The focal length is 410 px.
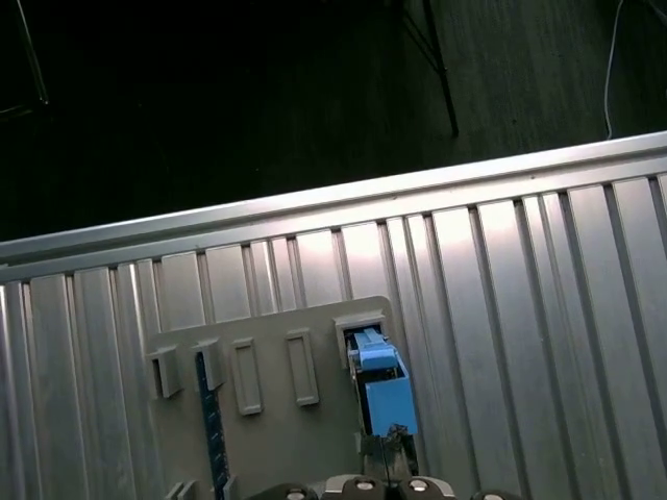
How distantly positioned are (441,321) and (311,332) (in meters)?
0.110

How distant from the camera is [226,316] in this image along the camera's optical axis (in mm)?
350

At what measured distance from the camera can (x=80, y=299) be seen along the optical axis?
1.160 ft

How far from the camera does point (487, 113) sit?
1.185 metres

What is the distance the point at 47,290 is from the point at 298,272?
0.219 metres

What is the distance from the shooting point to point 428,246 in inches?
13.94

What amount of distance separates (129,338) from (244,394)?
0.369 ft

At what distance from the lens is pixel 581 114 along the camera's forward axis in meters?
1.177

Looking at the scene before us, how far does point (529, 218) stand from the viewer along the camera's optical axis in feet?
1.158

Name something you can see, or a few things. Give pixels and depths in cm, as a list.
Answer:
- disk (380, 391): 19.0 cm

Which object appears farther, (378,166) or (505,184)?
(378,166)

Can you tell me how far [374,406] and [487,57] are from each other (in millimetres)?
1277

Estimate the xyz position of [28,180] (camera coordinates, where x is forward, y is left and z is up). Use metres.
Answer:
(1.231, 0.921, 0.223)

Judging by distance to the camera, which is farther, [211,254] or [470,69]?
[470,69]

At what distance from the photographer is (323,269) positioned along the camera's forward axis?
353 millimetres

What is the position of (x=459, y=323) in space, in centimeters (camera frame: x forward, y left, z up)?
(34.7, -10.6, -5.8)

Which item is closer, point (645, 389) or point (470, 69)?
point (645, 389)

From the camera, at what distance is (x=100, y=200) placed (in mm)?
1214
